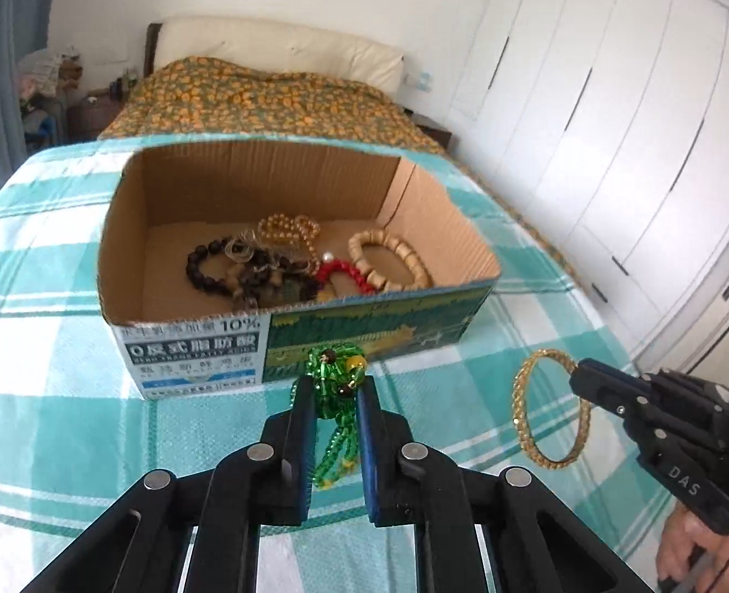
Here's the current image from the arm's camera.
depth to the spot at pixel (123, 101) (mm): 1464
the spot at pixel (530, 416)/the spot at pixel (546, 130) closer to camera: spot at pixel (530, 416)
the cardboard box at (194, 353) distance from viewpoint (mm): 171
